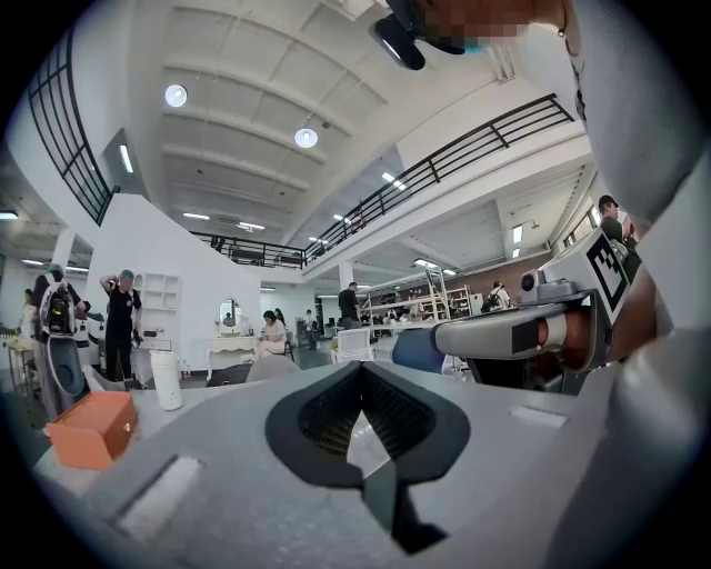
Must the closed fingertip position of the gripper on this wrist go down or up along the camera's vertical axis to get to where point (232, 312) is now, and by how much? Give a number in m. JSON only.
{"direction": "down", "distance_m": 0.655}

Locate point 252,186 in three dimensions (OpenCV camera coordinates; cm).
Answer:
(-406.3, -355.9, 536.5)

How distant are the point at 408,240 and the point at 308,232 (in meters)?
6.687

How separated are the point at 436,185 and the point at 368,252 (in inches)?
75.79

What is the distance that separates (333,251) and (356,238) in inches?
34.59

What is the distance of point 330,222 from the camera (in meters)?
8.198

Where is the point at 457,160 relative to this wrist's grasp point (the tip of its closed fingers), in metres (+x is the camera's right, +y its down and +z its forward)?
(1.711, -2.099, 2.193)

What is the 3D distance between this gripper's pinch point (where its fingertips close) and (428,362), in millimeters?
1339

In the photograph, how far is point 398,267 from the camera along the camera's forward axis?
19.253ft

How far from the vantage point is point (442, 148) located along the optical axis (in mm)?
2378

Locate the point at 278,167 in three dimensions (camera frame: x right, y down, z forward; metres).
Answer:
(-2.834, -3.950, 4.988)

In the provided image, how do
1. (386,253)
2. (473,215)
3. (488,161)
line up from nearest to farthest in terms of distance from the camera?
(488,161) → (473,215) → (386,253)

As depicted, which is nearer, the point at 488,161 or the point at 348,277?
the point at 488,161

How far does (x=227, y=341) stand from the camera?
2.493m

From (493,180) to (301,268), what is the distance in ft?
19.459

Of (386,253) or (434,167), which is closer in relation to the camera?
(434,167)

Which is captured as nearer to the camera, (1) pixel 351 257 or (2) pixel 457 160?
(2) pixel 457 160

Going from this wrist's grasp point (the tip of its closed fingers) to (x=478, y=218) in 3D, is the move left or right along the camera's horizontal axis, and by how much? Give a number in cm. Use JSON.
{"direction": "right", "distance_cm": 242.4}

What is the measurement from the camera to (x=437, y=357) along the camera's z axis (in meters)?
1.186

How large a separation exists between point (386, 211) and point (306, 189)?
4340 mm

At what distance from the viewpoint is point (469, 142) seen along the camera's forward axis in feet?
7.009

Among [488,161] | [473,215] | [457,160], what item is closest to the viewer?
[488,161]

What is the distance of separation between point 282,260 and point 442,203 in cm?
524.4

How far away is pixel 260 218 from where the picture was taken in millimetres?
7233

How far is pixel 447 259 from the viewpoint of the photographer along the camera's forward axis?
5005 mm

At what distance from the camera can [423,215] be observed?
2584 millimetres

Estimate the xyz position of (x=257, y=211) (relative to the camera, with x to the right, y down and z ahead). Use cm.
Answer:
(-465.4, -307.5, 676.0)
